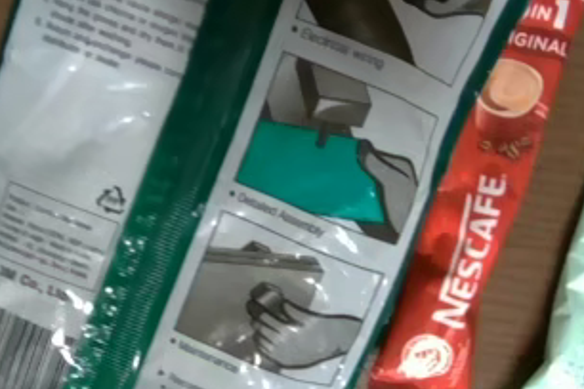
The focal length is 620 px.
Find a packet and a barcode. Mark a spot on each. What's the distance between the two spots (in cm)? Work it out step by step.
Packet: at (422, 365), depth ≈ 19.0 cm
Barcode: at (6, 365), depth ≈ 18.7 cm
Gap across the image ≈ 12.7 cm
Depth gap = 19.0 - 18.7 = 0.3 cm
Straight-line distance = √(gap across the image² + depth gap²) = √(12.7² + 0.3²) = 12.7 cm
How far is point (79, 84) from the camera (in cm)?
17.4
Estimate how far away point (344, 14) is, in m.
0.17
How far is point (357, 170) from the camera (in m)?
0.17
